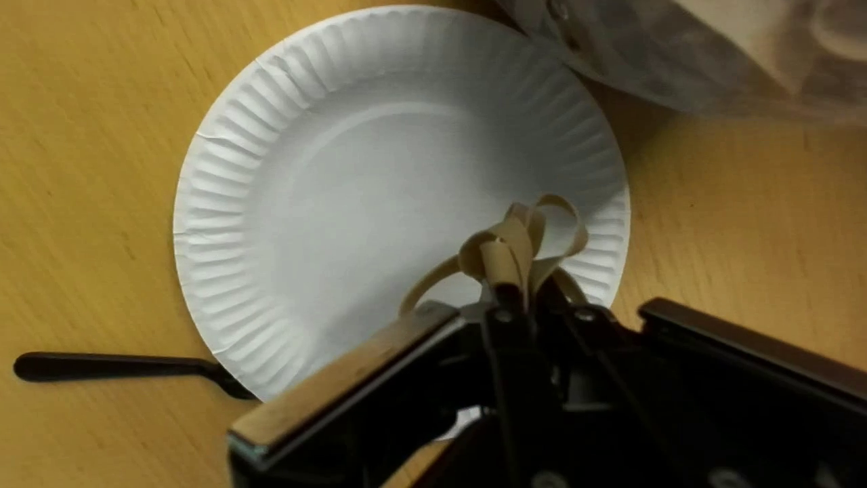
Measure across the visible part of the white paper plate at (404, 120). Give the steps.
Real size ≈ 21.7 cm
Edges: (175, 242), (606, 123)
Apparent size = √((606 - 175)² + (242 - 123)²) = 447 px
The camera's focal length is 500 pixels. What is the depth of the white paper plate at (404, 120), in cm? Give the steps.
Depth = focal length · real size / apparent size = 500 · 21.7 / 447 = 24.3 cm
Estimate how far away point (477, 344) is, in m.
0.12
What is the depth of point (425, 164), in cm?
25.2
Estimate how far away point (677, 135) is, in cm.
25.9
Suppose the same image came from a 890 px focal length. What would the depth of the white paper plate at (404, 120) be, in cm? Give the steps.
Depth = focal length · real size / apparent size = 890 · 21.7 / 447 = 43.2 cm
